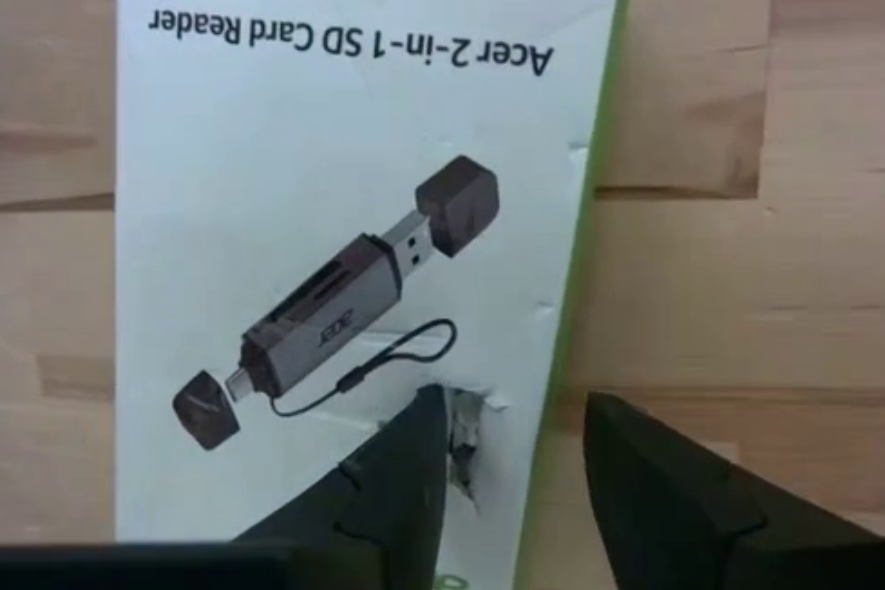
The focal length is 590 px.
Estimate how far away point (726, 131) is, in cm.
9.8
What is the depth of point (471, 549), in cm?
10.8
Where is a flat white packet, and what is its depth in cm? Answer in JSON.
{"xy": [312, 236], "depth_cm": 9.9}
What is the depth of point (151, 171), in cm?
10.2
